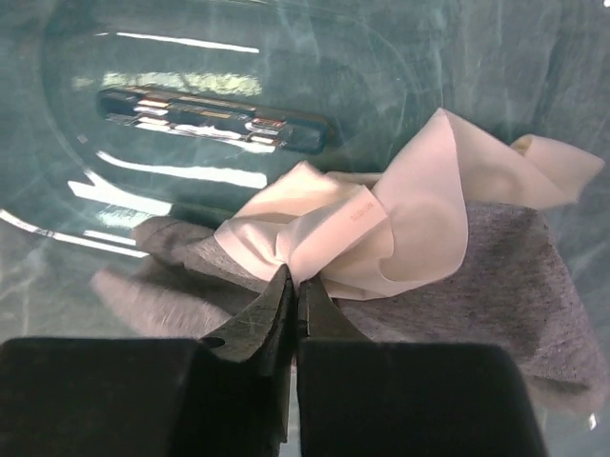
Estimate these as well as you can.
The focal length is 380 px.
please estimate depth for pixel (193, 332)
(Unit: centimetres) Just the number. 17
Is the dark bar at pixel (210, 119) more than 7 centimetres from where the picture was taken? yes
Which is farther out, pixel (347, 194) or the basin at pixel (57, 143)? basin at pixel (57, 143)
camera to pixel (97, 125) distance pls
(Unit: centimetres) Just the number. 19
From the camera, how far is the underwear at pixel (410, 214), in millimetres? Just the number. 141
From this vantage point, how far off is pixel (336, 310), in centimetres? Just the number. 10
